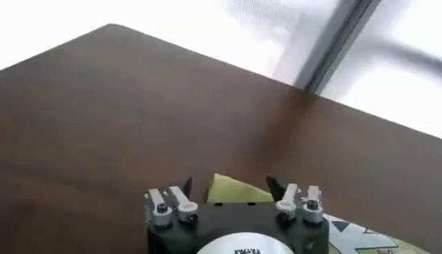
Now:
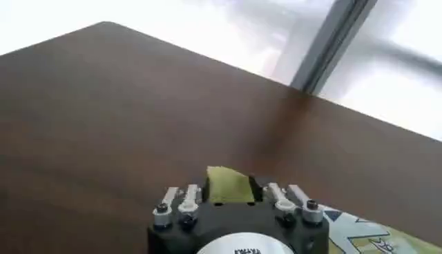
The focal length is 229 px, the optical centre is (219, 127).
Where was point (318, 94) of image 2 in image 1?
[321, 94]
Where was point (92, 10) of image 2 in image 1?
[95, 12]
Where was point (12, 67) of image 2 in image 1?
[23, 75]
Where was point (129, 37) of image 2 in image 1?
[134, 40]
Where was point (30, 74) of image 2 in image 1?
[41, 83]
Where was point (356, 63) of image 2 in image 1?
[359, 62]
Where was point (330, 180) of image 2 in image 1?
[336, 183]
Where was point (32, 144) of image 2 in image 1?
[48, 154]
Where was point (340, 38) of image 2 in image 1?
[343, 37]
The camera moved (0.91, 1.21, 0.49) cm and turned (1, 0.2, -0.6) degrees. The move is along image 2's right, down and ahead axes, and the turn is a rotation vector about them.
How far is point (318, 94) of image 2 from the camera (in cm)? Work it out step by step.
Same point in image 1: (321, 94)
Lens distortion: small
Corrected for the turn = (321, 94) rotated by (-1, -0.2, 0.6) degrees = (320, 99)
Parallax in y = 99 - 94 = 5 px, too small to triangulate
Depth ~ 74.5 cm
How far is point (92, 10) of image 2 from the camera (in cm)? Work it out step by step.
Same point in image 1: (95, 12)
Lens distortion: small
Corrected for the turn = (95, 12) rotated by (-1, -0.2, 0.6) degrees = (96, 15)
Parallax in y = 15 - 10 = 5 px, too small to triangulate
Depth ~ 62.8 cm
